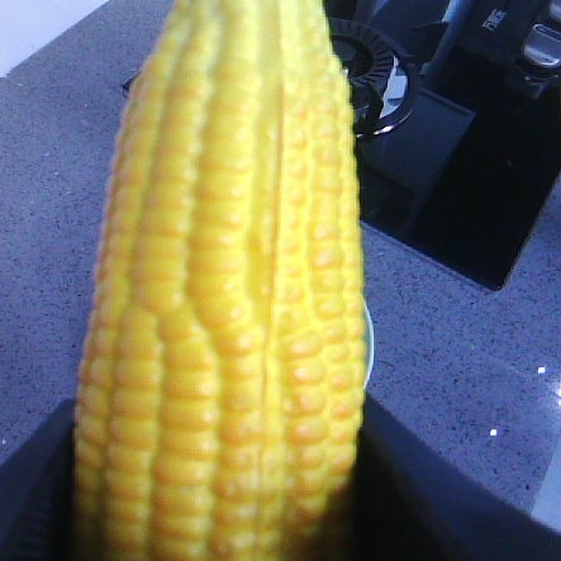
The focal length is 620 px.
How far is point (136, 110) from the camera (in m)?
0.10
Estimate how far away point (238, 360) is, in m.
0.09
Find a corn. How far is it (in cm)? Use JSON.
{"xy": [224, 367], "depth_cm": 8.5}
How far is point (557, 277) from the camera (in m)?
0.54
